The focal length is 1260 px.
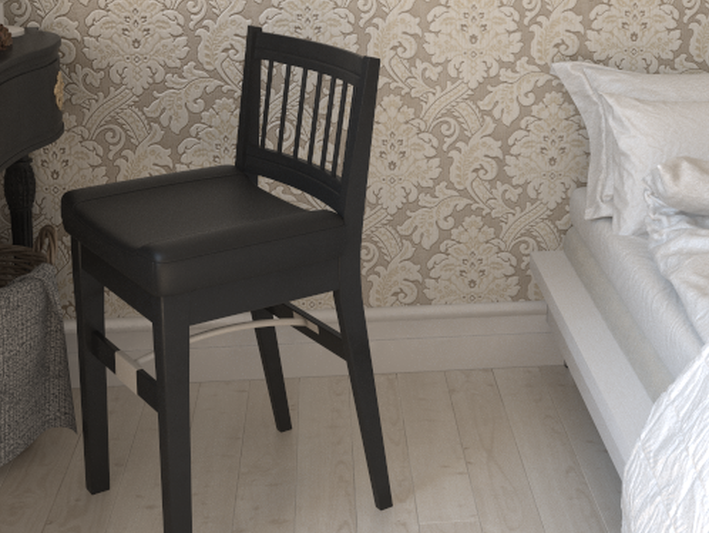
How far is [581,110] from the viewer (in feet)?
9.17

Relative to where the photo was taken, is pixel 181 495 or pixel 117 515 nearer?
pixel 181 495

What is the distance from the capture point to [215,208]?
2.32 m

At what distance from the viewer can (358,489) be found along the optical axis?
2.53m

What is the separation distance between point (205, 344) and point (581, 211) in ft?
2.98

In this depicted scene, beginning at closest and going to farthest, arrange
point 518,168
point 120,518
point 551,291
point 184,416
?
point 184,416 → point 120,518 → point 551,291 → point 518,168

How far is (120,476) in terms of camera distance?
262 cm

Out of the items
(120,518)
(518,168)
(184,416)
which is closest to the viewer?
(184,416)

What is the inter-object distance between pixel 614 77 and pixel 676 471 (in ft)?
3.91

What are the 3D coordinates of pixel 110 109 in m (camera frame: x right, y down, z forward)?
(-0.54, -0.35, 2.81)

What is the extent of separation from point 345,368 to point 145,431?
1.57 ft

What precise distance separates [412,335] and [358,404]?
2.14ft

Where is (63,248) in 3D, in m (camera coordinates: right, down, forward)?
(-0.64, -0.05, 2.91)

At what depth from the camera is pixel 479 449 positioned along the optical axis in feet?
8.73

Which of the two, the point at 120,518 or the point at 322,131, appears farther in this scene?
the point at 322,131

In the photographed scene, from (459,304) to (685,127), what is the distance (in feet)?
2.36

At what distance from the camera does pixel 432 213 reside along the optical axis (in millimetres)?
2912

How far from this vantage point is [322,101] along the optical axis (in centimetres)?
282

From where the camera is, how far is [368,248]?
294cm

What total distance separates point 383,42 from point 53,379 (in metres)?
0.98

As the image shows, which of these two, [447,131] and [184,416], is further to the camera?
[447,131]

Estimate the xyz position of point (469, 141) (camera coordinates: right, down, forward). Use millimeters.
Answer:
(259, -280, 2860)

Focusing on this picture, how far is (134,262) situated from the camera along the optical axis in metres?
2.11
